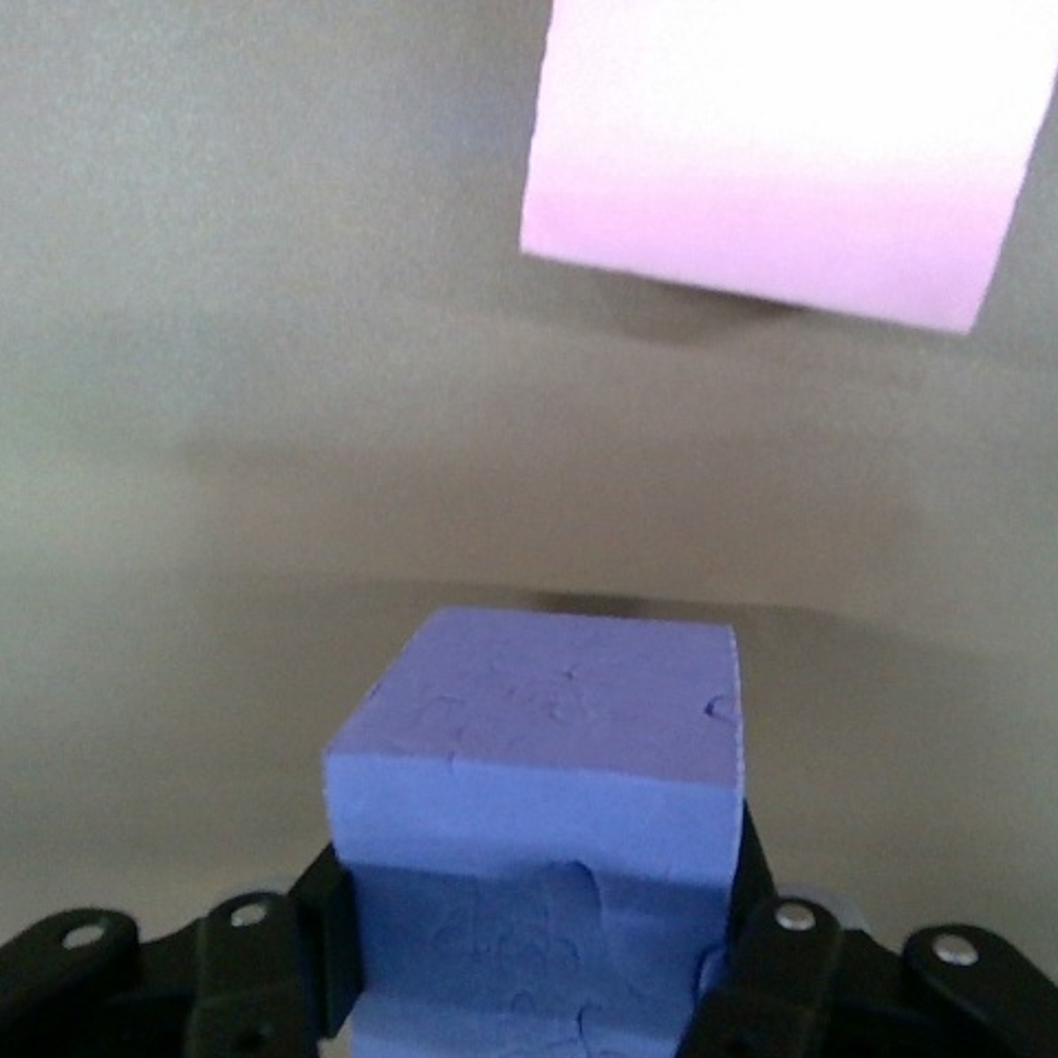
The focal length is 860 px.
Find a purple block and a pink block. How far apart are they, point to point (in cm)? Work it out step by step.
Purple block: pixel (538, 827), depth ≈ 12.0 cm
Pink block: pixel (790, 155), depth ≈ 10.6 cm
Offset across the image ≈ 9.4 cm
Depth offset = 12.0 - 10.6 = 1.4 cm
Straight-line distance = sqrt(offset across the image^2 + depth offset^2) = sqrt(9.4^2 + 1.4^2) = 9.5 cm
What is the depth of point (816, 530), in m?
0.191
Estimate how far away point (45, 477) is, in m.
0.200
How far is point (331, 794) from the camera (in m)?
0.122
